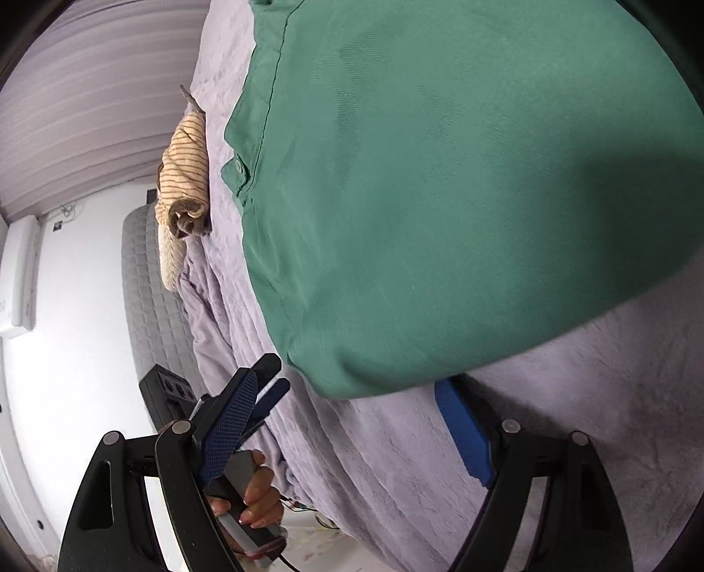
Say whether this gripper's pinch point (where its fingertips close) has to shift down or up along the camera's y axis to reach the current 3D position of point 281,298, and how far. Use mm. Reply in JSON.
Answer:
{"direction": "up", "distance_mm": 35}

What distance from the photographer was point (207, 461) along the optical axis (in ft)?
0.21

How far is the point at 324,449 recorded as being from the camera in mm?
275

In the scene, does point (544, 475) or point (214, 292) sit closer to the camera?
point (544, 475)

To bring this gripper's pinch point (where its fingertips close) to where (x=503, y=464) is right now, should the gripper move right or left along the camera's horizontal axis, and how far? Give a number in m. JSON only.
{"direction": "right", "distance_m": 0.042}

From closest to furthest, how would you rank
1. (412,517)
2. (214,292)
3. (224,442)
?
1. (224,442)
2. (412,517)
3. (214,292)

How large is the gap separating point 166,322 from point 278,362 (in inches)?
45.99

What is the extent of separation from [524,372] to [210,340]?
32.67 inches

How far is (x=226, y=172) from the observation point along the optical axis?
9.90 inches

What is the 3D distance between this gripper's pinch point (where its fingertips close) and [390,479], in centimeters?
11.3

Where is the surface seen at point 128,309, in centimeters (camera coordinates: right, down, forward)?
(-111.4, 6.5, 106.4)

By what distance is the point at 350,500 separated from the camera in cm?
25.4

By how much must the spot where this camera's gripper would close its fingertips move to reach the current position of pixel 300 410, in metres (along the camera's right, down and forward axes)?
(-0.056, 0.103, 0.179)

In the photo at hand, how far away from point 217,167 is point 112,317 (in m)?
1.33

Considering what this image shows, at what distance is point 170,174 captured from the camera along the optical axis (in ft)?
1.89

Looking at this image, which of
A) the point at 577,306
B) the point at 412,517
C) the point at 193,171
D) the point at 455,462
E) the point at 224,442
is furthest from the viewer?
the point at 193,171

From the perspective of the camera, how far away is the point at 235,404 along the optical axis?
0.09m

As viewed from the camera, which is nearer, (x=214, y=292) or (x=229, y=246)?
(x=229, y=246)

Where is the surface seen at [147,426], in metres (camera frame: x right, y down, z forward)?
(-1.040, 0.679, 1.016)

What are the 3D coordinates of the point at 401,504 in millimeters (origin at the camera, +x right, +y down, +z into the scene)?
(44, 161, 160)

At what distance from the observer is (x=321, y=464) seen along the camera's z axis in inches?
11.84

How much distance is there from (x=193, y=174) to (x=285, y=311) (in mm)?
611

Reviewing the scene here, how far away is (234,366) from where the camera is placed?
711 millimetres

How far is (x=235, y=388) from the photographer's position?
0.317 feet

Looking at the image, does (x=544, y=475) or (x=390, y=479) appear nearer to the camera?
(x=544, y=475)

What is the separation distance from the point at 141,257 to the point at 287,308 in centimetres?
140.7

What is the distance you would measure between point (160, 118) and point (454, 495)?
1.98 m
